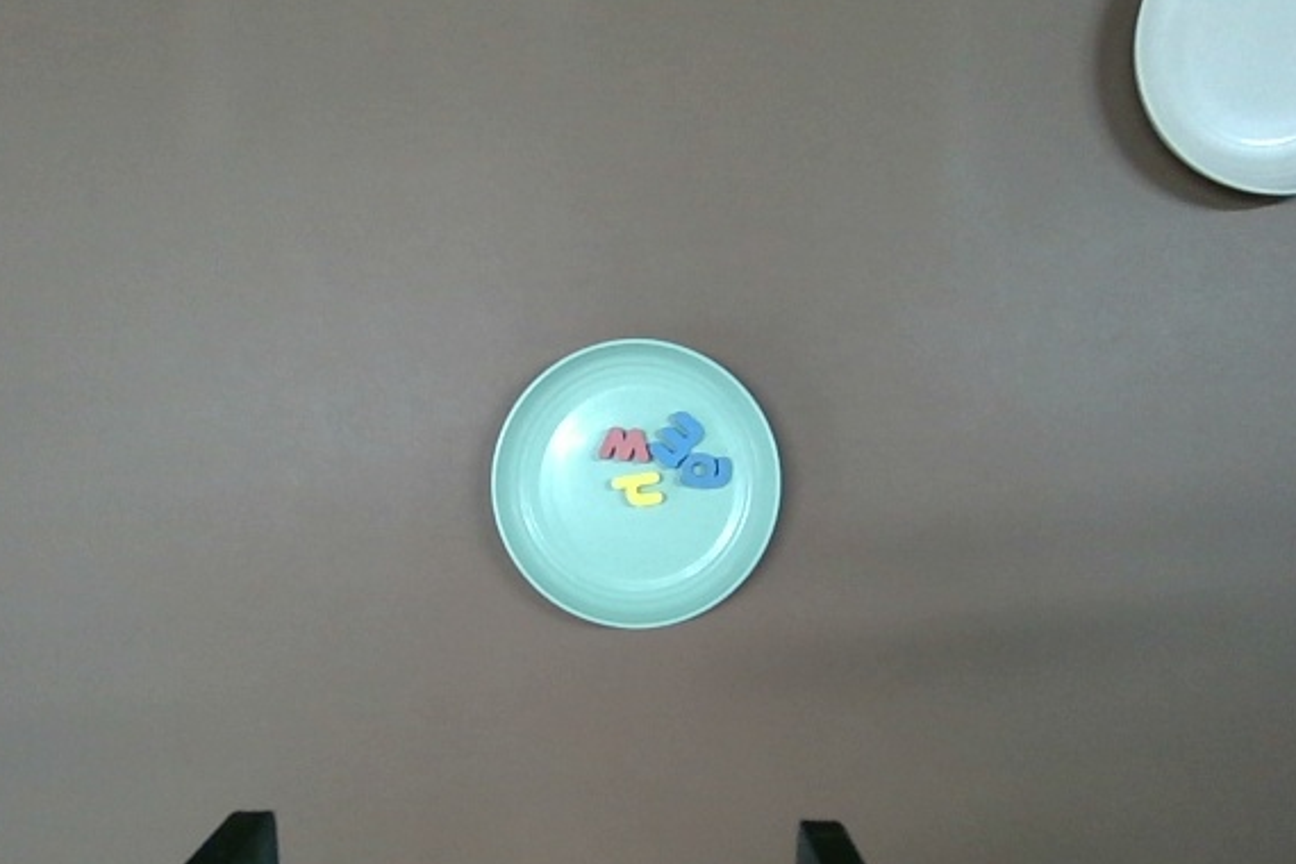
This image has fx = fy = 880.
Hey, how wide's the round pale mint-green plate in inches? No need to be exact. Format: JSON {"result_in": 8}
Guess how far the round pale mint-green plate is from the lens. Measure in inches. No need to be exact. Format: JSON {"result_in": 25}
